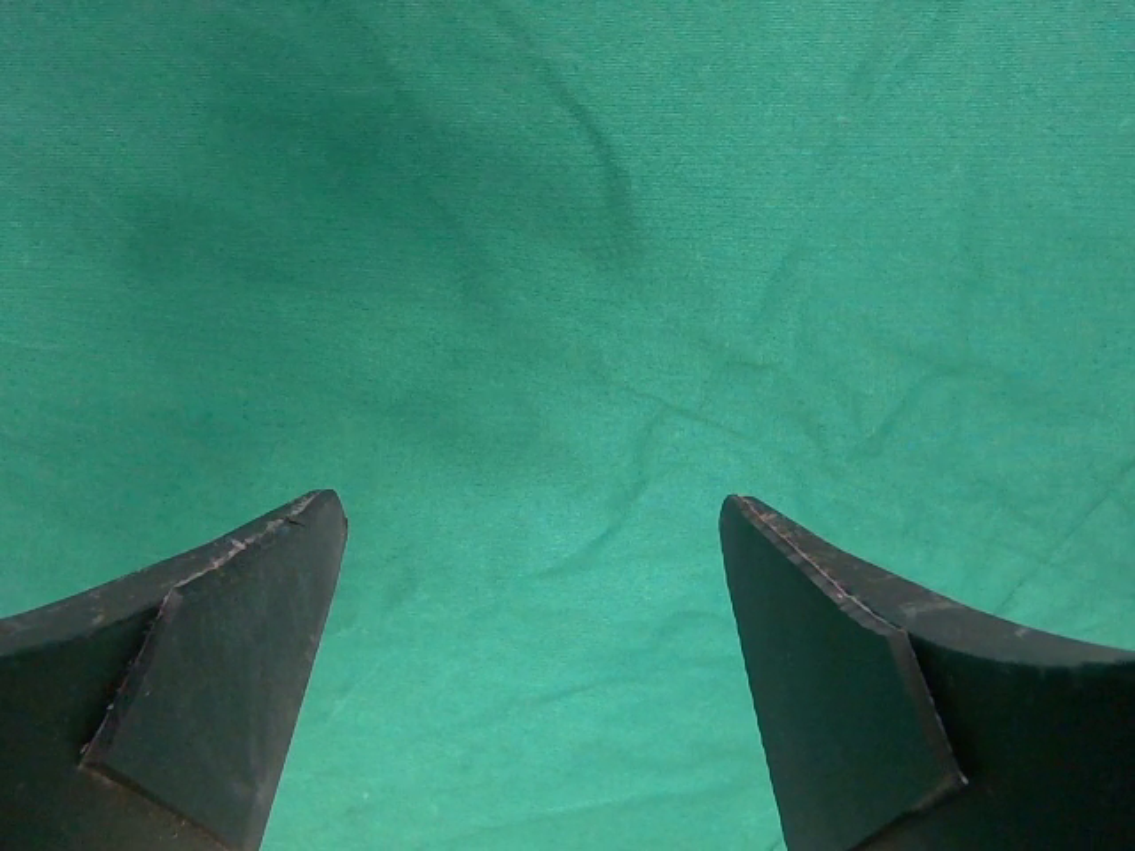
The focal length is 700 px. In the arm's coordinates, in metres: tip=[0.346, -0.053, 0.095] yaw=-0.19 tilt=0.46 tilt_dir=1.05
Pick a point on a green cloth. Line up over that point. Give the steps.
Green cloth: pixel (545, 275)
Going straight down, the gripper lands at: (499, 374)
Offset right in the picture: about 0.015 m
Offset up in the picture: about 0.031 m
Picture right, in the arm's axes = (cos(yaw), sin(yaw)) = (cos(-0.19), sin(-0.19)) = (0.982, -0.189)
Picture up, in the arm's axes = (-sin(yaw), cos(yaw)) = (0.189, 0.982)
Move = offset right * picture right + offset up * picture up = 0.015 * (0.982, -0.189) + 0.031 * (0.189, 0.982) = (0.021, 0.028) m
Goal = tip + move = (0.346, -0.053) + (0.021, 0.028) = (0.367, -0.025) m
Distance to move = sqrt(0.021^2 + 0.028^2) = 0.035 m
Already lined up (within 0.02 m)? 0.035 >= 0.02, so no
